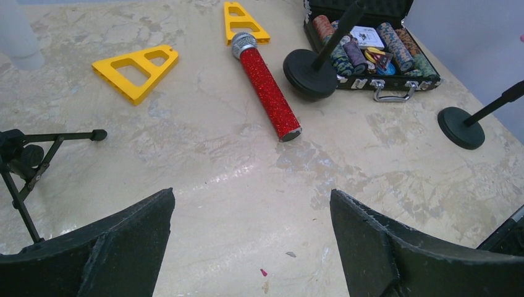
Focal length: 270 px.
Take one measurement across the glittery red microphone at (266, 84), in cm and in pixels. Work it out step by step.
Actual size ≈ 3.7 cm
Edge pixels: (256, 90), (274, 81)
Size in pixels = √((274 − 256)² + (90 − 81)²) = 20 px
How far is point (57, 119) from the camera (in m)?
0.367
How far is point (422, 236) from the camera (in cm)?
8.3
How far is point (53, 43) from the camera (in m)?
0.429
